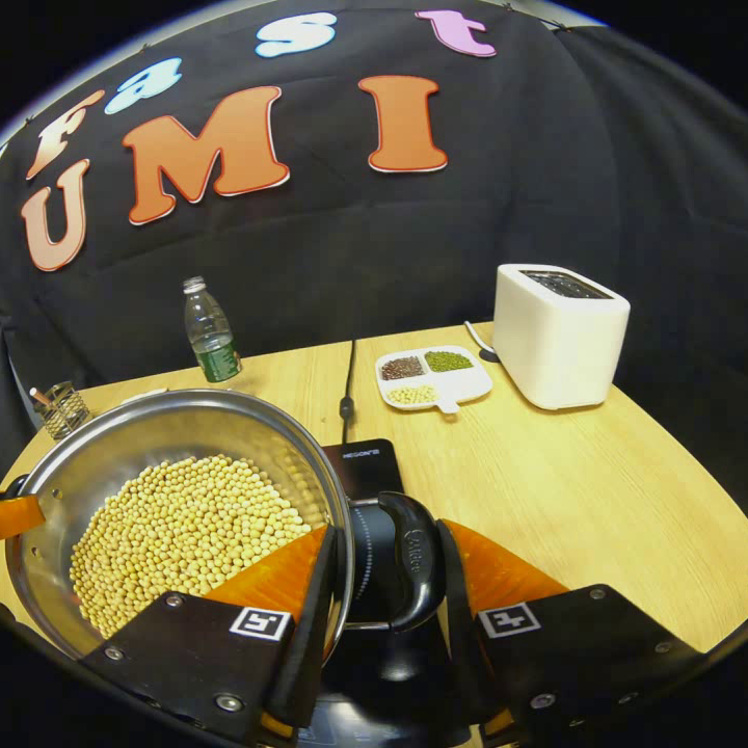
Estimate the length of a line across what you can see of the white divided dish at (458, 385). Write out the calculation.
Actual span ~ 15.7 cm
Edges: (379, 388), (486, 374)
Span in pixels = sqrt((486 - 379)**2 + (388 - 374)**2) = 108 px
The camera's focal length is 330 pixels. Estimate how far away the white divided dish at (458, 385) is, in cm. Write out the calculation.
Distance from the camera = focal length * actual span / span in pixels = 330 * 15.7 / 108 = 48.0 cm
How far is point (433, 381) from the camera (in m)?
0.47
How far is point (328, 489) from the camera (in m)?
0.15
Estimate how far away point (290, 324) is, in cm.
69.4
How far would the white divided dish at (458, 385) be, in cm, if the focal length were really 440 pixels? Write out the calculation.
Distance from the camera = focal length * actual span / span in pixels = 440 * 15.7 / 108 = 64.0 cm
